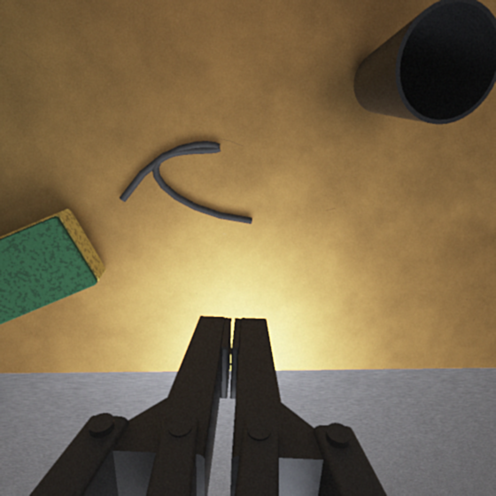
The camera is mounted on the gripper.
fingertips to the cup, full move in tool frame pls
155 millimeters right; 116 millimeters up; 222 millimeters forward

Do you need to move left to be aligned with the sponge? Yes or no?
yes

Lateral shift needed to align the end effector with the point at (345,313)?
114 millimeters right

Work out how much the end effector should move sideways and vertically to point at the point at (60,89).
155 millimeters left; 97 millimeters up

What is the current distance between the fingertips and the point at (130,28)?
about 280 millimeters

